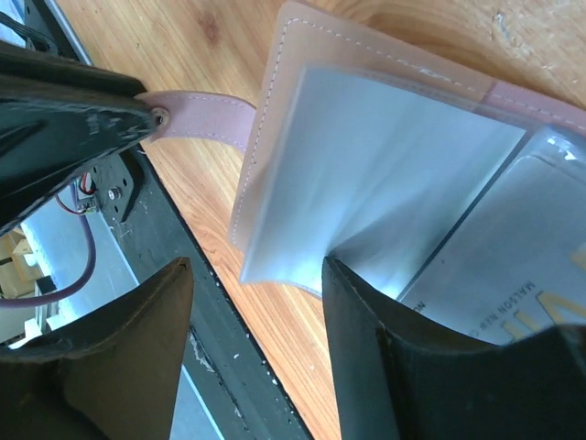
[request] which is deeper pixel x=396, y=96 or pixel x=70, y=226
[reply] Pixel x=70, y=226.
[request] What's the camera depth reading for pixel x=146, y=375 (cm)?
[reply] That's 8.7 centimeters.
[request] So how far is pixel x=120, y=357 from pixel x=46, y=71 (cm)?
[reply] 9.8 centimeters or so.
